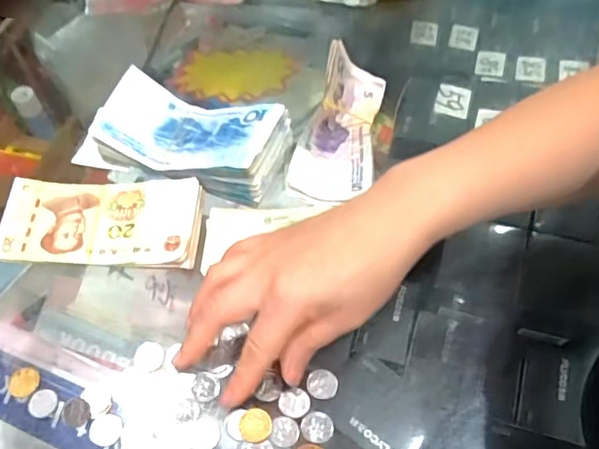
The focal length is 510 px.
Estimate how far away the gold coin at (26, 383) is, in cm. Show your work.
Opposite edges: (24, 367), (24, 398)
Physical size ≈ 2.0 cm
Size in pixels = 398 - 367 = 31 px
Distance = focal length × physical size / size in pixels = 510 × 2.0 / 31 = 32.9 cm
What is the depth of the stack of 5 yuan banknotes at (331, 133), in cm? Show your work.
Opposite edges: (342, 42), (291, 190)
Physical size ≈ 12.0 cm
Size in pixels = √((342 - 291)² + (190 - 42)²) = 157 px
Distance = focal length × physical size / size in pixels = 510 × 12.0 / 157 = 39.0 cm
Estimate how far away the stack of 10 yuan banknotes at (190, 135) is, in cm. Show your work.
Opposite edges: (97, 110), (283, 163)
Physical size ≈ 15.0 cm
Size in pixels = √((283 - 97)² + (163 - 110)²) = 193 px
Distance = focal length × physical size / size in pixels = 510 × 15.0 / 193 = 39.6 cm
